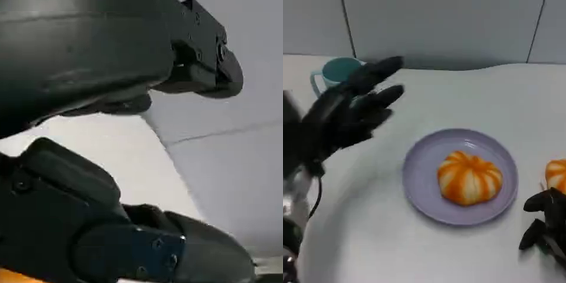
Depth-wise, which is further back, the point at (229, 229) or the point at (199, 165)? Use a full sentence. Of the point at (229, 229) and the point at (199, 165), the one with the larger depth is the point at (229, 229).
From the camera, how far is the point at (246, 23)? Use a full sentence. From the lens, the point at (246, 23) is about 36.3 cm away.
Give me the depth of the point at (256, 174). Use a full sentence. The camera depth at the point at (256, 174) is 51.8 cm.
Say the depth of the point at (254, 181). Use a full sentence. Seen from the camera, the point at (254, 181) lies at a depth of 53.1 cm.
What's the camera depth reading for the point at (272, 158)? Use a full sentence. The distance between the lens and the point at (272, 158) is 48.4 cm.
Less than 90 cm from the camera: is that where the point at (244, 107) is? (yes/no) yes
